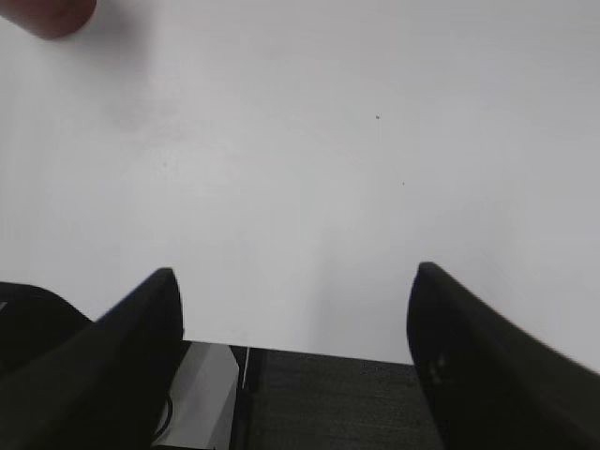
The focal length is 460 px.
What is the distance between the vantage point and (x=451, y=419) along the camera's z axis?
0.10 m

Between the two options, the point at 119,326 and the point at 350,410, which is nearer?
the point at 119,326

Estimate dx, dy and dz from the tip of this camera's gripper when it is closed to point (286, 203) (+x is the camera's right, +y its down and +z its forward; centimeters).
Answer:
(-0.8, -2.8, 16.1)

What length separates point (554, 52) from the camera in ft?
0.93

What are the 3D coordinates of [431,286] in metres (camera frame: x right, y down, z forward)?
(0.029, 0.018, 0.105)

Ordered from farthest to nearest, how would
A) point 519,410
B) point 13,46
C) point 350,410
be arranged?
point 350,410, point 13,46, point 519,410

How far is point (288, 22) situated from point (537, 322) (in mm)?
238

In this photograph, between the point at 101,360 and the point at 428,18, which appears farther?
the point at 428,18

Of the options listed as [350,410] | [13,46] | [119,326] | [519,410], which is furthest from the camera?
[350,410]

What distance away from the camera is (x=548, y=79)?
0.933ft

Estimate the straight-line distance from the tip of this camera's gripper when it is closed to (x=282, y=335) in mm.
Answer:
168

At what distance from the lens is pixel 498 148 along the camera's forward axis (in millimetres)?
284

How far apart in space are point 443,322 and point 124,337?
0.210 feet

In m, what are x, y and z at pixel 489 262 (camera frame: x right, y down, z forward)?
(0.115, 0.034, 0.283)

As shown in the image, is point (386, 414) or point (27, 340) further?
point (386, 414)

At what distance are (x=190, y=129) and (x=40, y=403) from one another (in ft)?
0.76

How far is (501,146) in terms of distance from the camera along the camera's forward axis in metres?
0.28

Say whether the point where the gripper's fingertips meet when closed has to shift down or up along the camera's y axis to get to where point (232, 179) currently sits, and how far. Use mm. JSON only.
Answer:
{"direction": "up", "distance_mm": 43}

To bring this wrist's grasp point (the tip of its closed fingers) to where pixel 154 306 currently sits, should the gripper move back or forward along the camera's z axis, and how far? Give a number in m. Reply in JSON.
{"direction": "back", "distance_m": 0.021}

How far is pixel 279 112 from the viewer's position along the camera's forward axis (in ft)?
0.93

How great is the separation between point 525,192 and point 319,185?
0.415 ft

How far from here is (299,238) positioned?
11.10 inches

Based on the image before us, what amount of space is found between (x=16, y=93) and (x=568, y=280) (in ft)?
1.16

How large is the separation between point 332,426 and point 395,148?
1010 mm

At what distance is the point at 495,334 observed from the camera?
0.09 metres

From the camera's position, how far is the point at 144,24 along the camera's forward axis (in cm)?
28.1

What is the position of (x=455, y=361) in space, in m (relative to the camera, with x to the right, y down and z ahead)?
(0.031, 0.031, 0.093)
